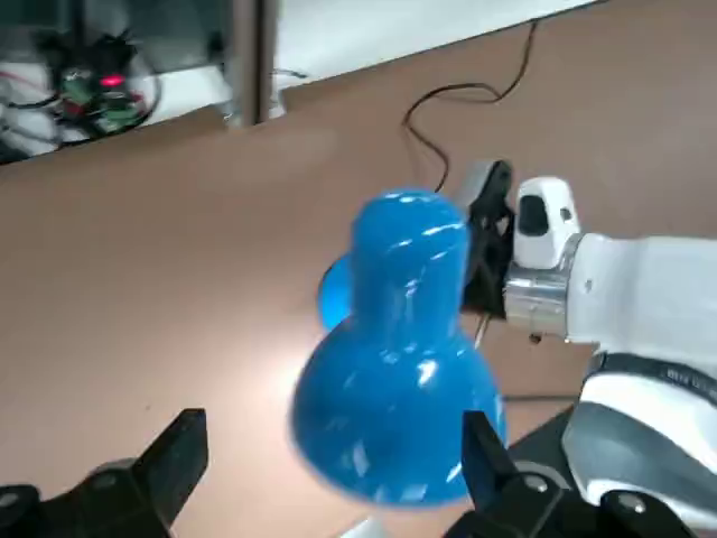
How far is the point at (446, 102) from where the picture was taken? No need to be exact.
61 centimeters
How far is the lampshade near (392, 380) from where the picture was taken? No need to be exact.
19 centimeters
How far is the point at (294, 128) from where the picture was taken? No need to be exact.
55 centimeters
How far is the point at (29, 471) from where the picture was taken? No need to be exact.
41 centimeters
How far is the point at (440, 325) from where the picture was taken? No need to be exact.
19 centimeters
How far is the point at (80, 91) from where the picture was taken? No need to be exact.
49 centimeters
